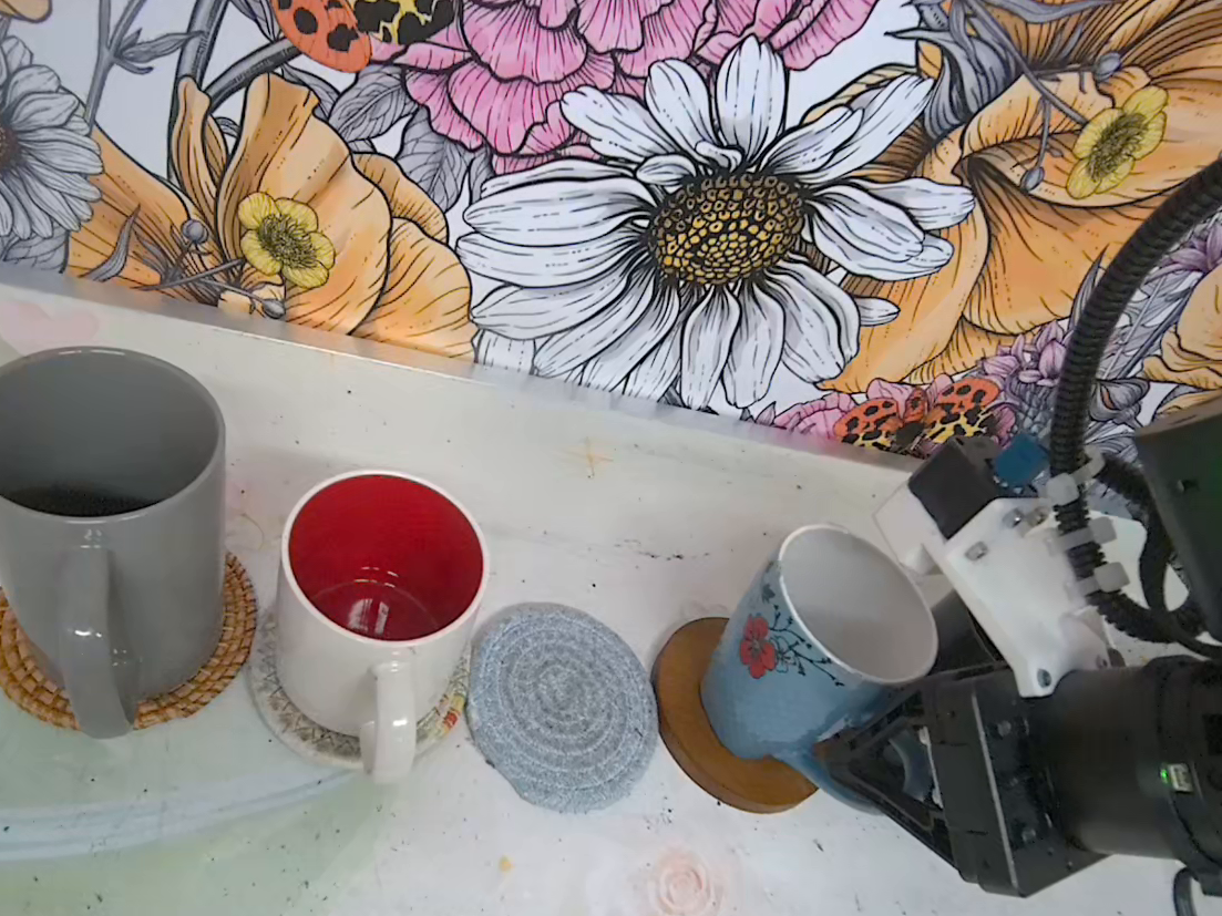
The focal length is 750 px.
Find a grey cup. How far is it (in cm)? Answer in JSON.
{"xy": [91, 524], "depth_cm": 23.2}
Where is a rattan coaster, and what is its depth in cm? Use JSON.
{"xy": [17, 673], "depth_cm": 31.0}
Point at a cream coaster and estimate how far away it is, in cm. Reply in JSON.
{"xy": [283, 714], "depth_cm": 33.3}
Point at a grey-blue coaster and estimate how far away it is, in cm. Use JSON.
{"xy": [565, 707], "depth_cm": 38.5}
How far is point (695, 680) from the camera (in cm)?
41.7
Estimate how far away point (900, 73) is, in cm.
44.2
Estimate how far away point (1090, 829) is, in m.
0.239
